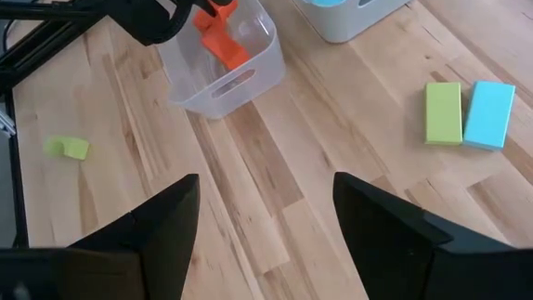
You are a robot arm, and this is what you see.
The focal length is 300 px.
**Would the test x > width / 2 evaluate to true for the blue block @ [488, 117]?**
yes

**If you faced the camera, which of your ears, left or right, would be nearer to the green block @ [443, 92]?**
left

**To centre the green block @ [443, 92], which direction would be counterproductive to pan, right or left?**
left

